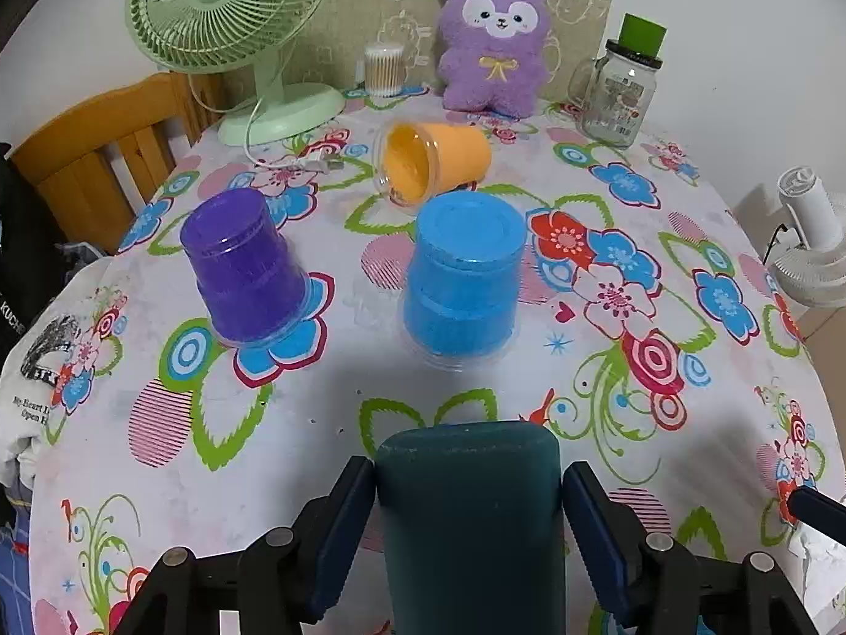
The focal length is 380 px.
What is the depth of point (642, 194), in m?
0.349
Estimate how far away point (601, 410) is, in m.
0.216
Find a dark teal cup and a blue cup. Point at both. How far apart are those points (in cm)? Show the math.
Dark teal cup: at (472, 558), depth: about 10.1 cm
Blue cup: at (463, 282), depth: about 16.7 cm
Difference across the image: about 9.4 cm
Depth difference = 16.7 - 10.1 = 6.6 cm
Straight-line distance = sqrt(difference across the image^2 + depth difference^2) = sqrt(9.4^2 + 6.6^2) = 11.5 cm
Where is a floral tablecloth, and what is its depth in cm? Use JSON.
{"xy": [616, 368], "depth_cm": 23.2}
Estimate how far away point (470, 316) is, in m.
0.185
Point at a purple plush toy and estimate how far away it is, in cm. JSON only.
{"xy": [493, 43], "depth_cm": 31.8}
